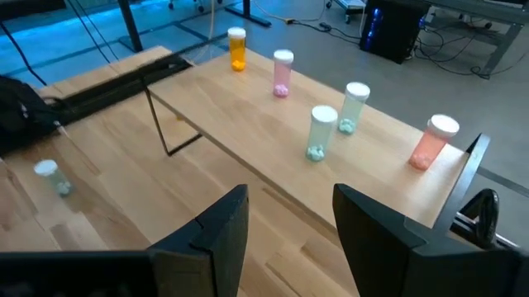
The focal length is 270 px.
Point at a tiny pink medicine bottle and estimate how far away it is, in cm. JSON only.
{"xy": [441, 130], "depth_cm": 26.3}
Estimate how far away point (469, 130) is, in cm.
189.8
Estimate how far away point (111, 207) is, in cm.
42.4
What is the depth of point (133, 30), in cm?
237.6
